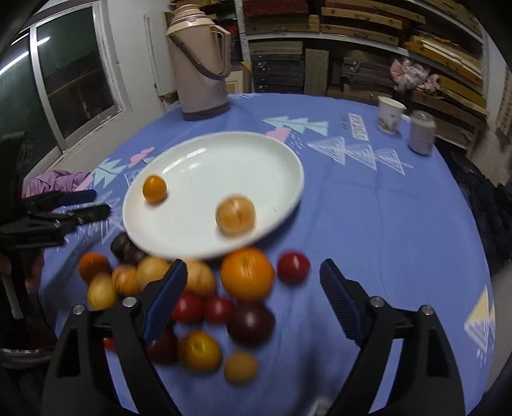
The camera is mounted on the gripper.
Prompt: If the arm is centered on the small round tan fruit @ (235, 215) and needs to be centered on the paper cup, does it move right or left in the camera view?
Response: right

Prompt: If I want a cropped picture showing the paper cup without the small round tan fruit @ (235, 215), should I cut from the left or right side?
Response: left

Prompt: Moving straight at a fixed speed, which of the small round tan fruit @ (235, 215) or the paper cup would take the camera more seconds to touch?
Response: the paper cup

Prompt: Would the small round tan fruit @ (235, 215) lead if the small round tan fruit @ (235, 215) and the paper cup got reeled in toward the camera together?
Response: yes

